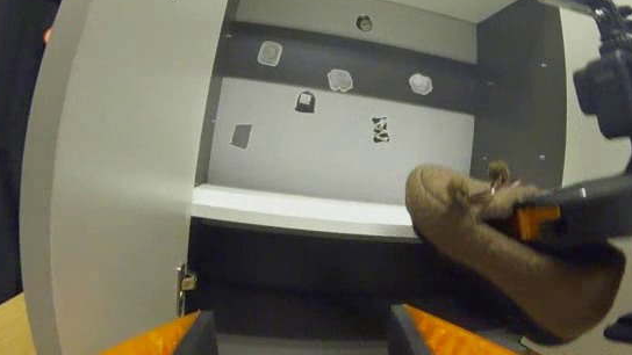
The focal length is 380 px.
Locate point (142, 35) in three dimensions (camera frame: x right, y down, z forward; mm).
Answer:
(-98, -90, 179)

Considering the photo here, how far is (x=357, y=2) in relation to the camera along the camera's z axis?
29.47 inches

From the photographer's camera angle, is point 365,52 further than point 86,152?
Yes

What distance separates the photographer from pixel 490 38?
740 millimetres

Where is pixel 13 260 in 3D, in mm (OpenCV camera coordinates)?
(-911, 316, 829)

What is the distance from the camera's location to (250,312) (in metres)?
0.544

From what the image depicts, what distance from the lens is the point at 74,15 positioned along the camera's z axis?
0.367ft

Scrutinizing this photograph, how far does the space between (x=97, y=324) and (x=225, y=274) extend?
55.2cm

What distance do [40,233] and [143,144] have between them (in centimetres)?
11.8

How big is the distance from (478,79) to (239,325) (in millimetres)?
767

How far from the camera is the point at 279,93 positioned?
739 millimetres

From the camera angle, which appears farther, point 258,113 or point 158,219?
point 258,113

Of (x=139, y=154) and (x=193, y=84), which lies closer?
(x=139, y=154)

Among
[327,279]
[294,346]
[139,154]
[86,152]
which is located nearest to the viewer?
[86,152]

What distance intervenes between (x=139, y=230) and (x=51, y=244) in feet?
0.382

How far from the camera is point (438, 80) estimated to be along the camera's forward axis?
2.622 ft

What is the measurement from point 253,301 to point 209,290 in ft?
0.272

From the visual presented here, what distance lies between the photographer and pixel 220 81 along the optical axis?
0.667m

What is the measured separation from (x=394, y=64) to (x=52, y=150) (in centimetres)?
76.8

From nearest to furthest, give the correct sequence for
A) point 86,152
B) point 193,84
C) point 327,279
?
point 86,152, point 193,84, point 327,279

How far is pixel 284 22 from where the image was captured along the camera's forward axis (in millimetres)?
726

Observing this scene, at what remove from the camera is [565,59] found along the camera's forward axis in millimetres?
495

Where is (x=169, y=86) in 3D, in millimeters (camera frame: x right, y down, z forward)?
(-111, -77, 257)
